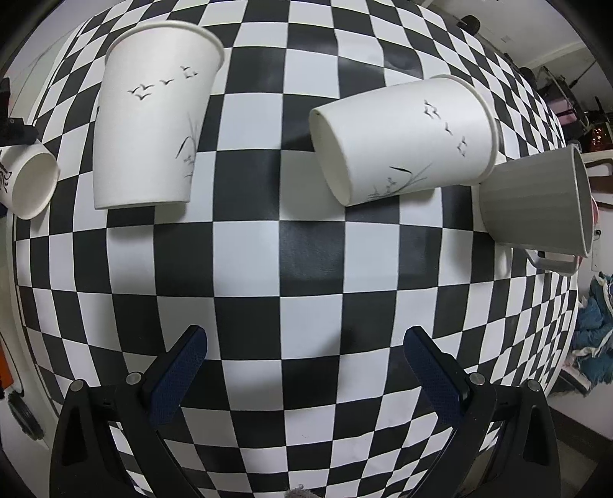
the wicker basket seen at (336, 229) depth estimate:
Not in this picture
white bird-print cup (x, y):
(153, 123)
